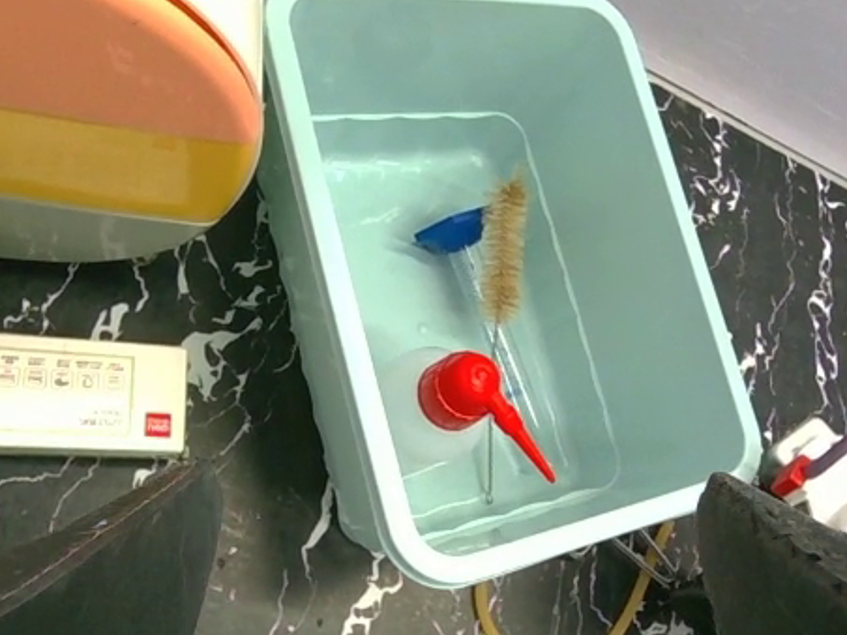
TCP lateral offset to the teal bin at (x=448, y=81):
0.008 m left
camera depth of the teal bin at (x=448, y=81):
0.481 m
